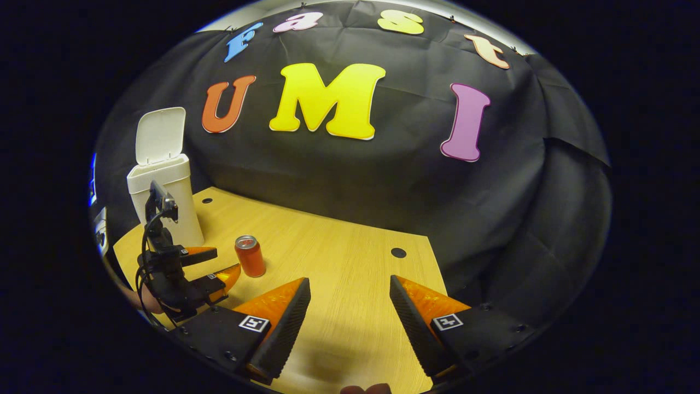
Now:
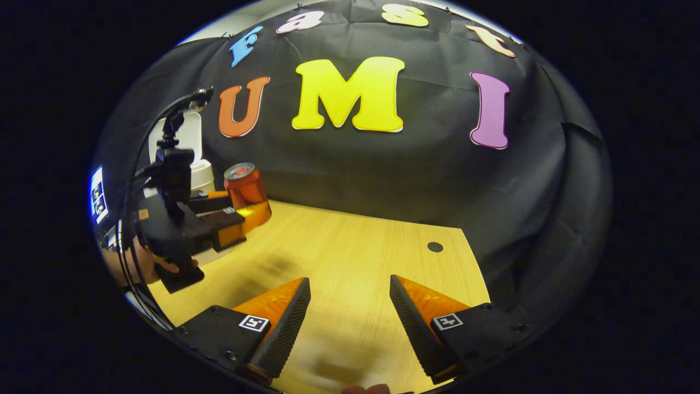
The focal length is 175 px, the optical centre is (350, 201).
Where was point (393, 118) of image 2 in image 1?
[365, 126]
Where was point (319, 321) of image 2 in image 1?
hidden
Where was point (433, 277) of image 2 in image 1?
hidden
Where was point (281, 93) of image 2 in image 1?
[264, 93]
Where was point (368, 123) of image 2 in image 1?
[341, 130]
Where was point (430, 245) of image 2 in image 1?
[393, 251]
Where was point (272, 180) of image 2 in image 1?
[246, 178]
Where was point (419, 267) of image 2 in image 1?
[381, 272]
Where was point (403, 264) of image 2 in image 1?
[366, 268]
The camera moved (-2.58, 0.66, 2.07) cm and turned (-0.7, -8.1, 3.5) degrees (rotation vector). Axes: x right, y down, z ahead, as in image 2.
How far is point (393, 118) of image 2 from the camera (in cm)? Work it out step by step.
Same point in image 1: (365, 126)
Lens distortion: too large to triangulate
Estimated depth ~ 43.8 cm
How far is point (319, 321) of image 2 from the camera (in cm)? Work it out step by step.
Same point in image 1: hidden, so can't triangulate
Estimated depth ~ 25.7 cm
